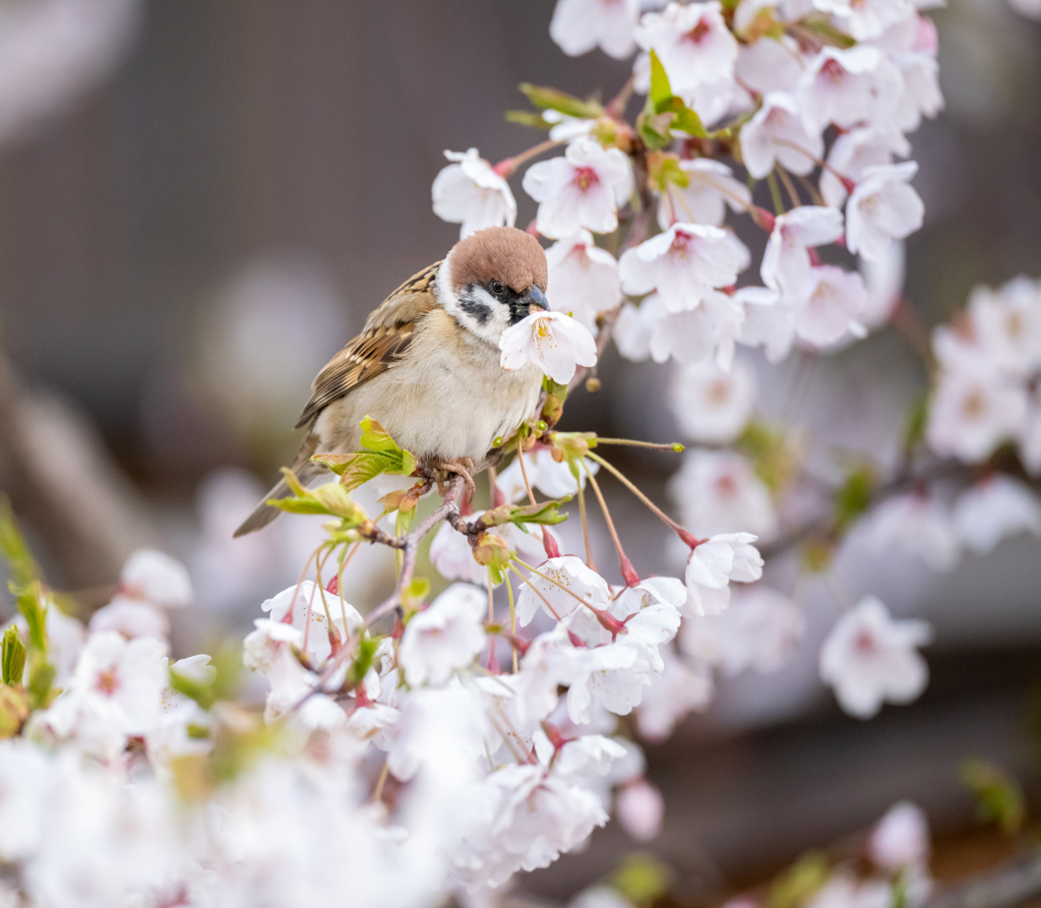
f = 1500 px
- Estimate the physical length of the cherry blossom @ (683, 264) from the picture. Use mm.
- Roughly 32 mm.
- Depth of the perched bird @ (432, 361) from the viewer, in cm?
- Roughly 45.4 cm.
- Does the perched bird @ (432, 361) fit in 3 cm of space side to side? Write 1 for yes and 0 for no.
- 0
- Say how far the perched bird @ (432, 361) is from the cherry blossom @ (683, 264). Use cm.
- Roughly 10.3 cm.
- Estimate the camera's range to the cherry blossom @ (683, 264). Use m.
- Roughly 0.380 m.
